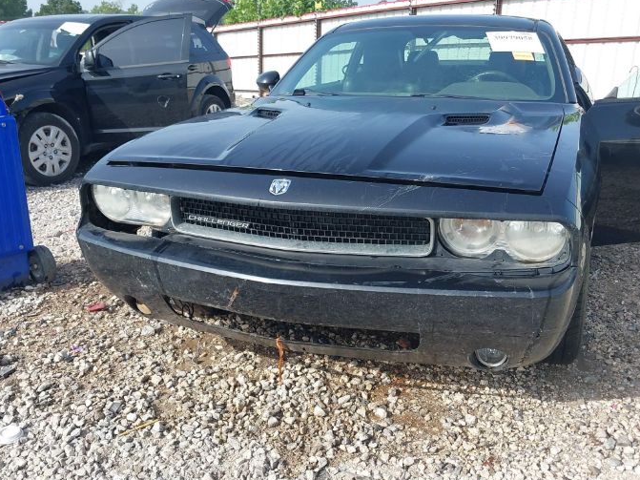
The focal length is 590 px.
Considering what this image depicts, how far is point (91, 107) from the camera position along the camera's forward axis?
6204 mm

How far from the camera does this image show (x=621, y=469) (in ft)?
6.31

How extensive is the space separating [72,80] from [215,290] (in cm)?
490

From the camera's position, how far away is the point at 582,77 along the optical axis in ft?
11.2

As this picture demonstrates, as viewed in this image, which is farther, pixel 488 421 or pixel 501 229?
pixel 488 421

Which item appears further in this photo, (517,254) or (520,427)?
(520,427)

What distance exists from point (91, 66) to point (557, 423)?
18.4 feet

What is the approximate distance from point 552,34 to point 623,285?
1.48m

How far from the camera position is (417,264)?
6.06ft

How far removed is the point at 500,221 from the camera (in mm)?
1800

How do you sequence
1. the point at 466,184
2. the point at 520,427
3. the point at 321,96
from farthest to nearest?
the point at 321,96, the point at 520,427, the point at 466,184

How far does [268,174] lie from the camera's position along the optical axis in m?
2.00

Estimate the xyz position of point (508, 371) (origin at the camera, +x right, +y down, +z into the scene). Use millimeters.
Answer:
(806, 562, 2502)

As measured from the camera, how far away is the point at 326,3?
118ft

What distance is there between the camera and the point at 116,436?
2.11 meters

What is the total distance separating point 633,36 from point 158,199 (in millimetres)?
11416

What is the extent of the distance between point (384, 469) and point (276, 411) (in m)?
0.49

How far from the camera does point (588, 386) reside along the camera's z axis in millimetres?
2390

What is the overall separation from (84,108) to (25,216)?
3.12 metres

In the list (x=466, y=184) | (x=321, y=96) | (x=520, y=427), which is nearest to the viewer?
(x=466, y=184)

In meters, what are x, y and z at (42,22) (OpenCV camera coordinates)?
(-3.05, -2.39, 6.59)

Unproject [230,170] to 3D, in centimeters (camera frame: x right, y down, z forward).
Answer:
(-31, -24, 206)

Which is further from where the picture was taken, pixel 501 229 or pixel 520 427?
pixel 520 427
